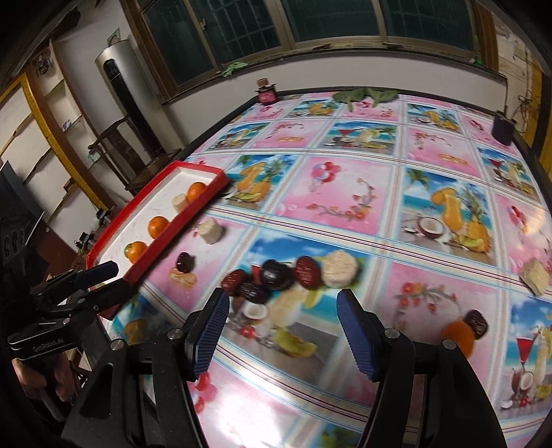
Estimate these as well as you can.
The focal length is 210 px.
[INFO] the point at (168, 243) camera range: 27 cm.
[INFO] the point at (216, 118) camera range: 160 cm.
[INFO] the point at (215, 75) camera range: 130 cm.
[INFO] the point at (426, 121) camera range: 31 cm.
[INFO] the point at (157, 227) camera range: 27 cm.
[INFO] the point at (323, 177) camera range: 28 cm.
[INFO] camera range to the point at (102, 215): 135 cm.
